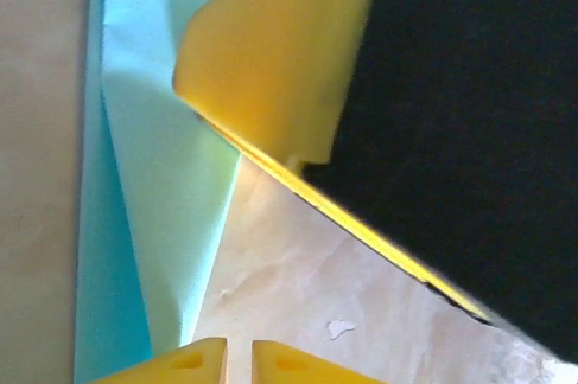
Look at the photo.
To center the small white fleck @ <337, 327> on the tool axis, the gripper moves 3.2cm to the right and 3.5cm down.
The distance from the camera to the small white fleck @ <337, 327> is 15.3cm.
